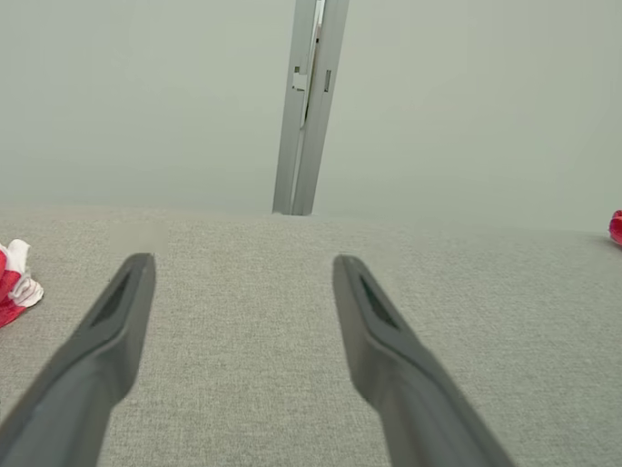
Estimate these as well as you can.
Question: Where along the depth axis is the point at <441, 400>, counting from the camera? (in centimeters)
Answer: It's about 8 cm away.

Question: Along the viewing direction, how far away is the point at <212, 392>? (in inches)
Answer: Its depth is about 10 in.

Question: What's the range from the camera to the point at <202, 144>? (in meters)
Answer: The point at <202, 144> sits about 0.78 m away.

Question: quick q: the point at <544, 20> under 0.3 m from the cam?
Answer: no

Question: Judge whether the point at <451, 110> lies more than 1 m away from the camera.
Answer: no

